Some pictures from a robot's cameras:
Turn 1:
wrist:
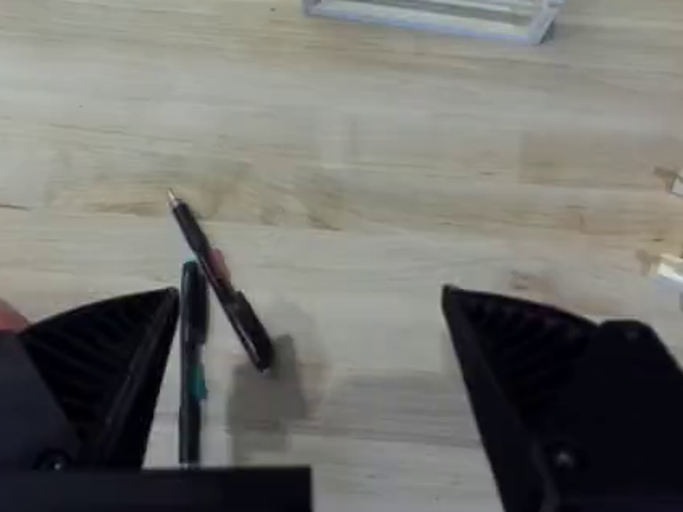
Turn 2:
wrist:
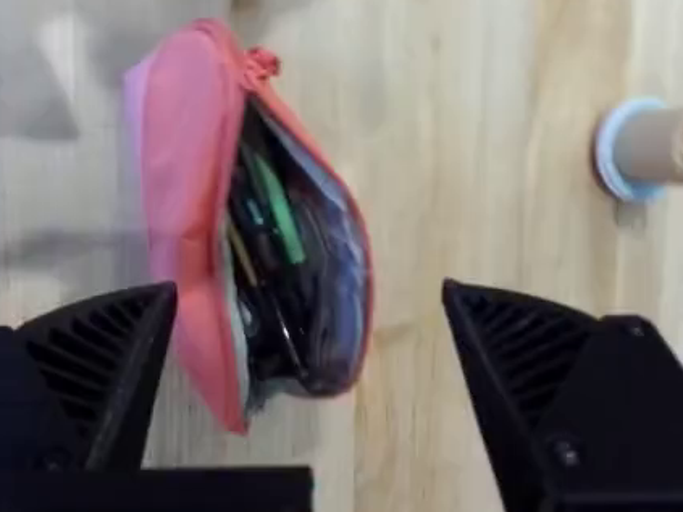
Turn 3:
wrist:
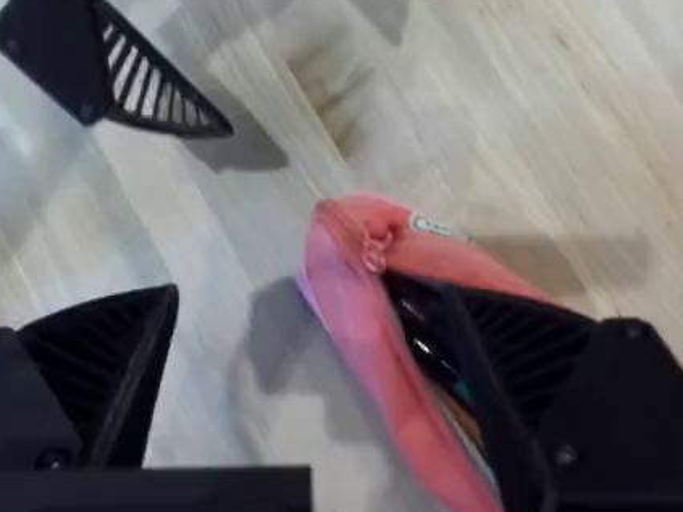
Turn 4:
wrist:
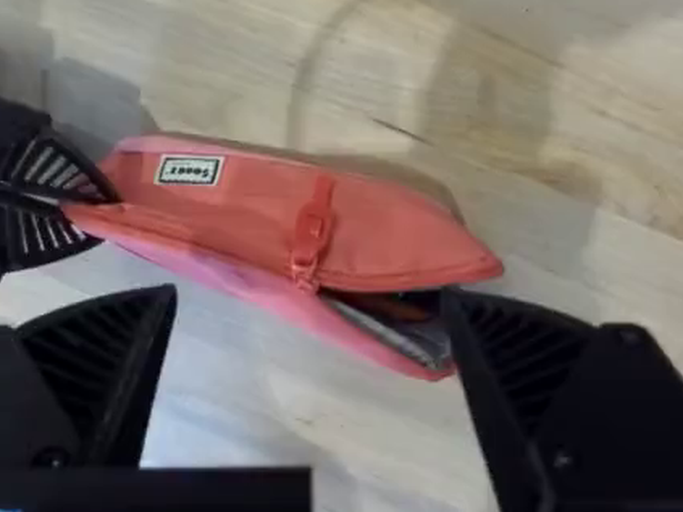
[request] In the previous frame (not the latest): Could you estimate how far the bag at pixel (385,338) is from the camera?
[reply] ~11.2 inches
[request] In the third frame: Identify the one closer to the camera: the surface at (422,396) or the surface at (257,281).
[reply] the surface at (422,396)
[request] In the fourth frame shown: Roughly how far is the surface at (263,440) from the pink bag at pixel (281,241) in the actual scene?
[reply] ~7.6 inches
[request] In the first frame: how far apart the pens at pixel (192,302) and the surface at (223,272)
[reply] ~1.2 inches
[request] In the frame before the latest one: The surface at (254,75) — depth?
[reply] ~14.9 inches
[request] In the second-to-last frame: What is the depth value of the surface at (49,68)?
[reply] ~8.8 inches
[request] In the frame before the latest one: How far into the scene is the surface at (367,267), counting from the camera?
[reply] ~10.9 inches
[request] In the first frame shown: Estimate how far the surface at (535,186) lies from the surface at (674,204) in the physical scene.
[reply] ~3.8 inches
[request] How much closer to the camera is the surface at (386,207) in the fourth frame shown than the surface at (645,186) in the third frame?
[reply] 1.9 inches
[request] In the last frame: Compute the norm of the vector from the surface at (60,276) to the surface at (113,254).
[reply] ~1.8 inches
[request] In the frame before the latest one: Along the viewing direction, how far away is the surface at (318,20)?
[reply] ~14.7 inches
